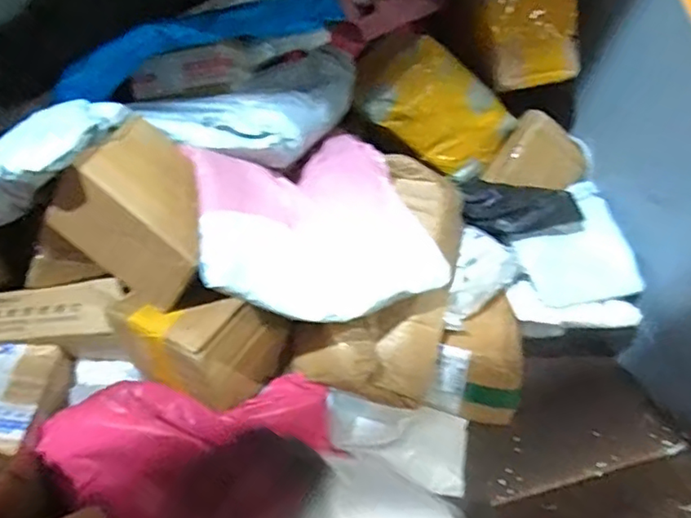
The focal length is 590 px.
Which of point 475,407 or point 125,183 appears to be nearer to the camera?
point 125,183

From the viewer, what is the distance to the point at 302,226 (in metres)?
0.58

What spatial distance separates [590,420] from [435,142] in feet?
1.36

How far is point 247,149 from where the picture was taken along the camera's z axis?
57.6 centimetres

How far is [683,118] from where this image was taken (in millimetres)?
690

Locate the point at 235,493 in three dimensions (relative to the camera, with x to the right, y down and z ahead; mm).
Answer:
(-60, 128, 318)

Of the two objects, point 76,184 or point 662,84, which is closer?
point 76,184

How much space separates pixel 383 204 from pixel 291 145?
4.55 inches

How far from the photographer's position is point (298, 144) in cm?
63.3

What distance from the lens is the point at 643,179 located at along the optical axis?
2.502ft

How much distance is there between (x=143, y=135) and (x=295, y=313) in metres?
0.22

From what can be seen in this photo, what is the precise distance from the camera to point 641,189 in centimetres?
77.0

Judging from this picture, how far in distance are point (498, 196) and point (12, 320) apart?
0.61 metres

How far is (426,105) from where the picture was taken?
0.73 metres

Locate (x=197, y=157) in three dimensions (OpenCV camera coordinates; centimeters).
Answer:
(-13.8, -9.5, 55.2)

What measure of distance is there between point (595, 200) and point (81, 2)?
685mm

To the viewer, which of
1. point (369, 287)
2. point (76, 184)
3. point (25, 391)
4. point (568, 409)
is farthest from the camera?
point (568, 409)

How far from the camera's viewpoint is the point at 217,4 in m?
0.67

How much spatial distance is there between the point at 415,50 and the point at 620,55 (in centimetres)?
25.2

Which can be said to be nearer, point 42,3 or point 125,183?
point 125,183

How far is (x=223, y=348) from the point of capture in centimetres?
56.5

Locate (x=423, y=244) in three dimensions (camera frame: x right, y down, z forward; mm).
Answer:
(82, -15, 629)

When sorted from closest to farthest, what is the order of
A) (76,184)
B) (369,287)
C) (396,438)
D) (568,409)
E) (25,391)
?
(76,184), (369,287), (25,391), (396,438), (568,409)
